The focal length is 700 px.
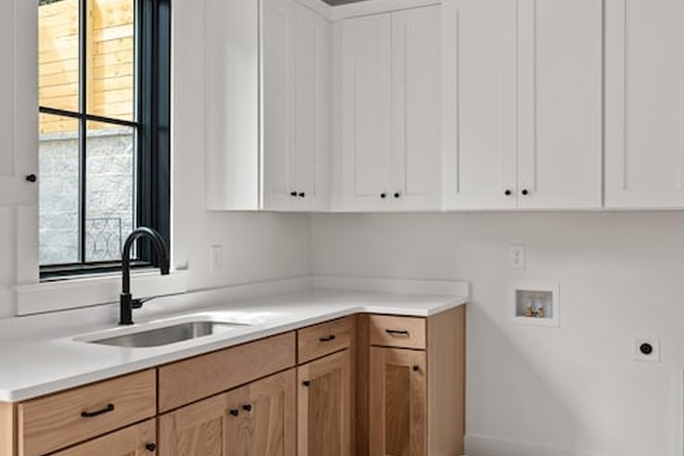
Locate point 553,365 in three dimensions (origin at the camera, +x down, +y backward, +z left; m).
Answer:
(0.65, -3.36, -1.01)

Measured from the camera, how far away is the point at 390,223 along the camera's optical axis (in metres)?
3.75

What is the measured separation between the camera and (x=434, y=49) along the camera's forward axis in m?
3.33

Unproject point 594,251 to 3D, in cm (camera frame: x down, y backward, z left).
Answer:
(11, -326, -117)

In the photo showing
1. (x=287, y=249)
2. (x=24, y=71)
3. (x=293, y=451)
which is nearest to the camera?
(x=24, y=71)

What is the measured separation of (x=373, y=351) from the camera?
10.4ft

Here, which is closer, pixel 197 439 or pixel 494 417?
pixel 197 439

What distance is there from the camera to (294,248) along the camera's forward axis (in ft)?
12.6

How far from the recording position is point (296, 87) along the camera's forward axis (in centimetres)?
329

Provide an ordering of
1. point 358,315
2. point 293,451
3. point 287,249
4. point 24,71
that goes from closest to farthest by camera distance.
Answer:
point 24,71, point 293,451, point 358,315, point 287,249

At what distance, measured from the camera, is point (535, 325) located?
3392 mm

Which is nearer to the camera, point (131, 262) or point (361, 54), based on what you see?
point (131, 262)

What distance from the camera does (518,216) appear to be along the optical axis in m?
3.42

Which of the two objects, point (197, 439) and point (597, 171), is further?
point (597, 171)

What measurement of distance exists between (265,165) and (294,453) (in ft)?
3.97

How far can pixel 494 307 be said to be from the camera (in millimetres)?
3481

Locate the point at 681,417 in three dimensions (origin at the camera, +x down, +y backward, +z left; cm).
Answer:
(83, -310, -150)

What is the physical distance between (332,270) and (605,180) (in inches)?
62.3

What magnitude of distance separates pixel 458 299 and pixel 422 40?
127 centimetres

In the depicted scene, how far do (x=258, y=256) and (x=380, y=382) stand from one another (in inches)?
35.1

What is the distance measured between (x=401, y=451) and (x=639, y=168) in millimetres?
1578

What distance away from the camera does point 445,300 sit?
11.1ft

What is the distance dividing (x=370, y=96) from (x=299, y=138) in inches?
17.9
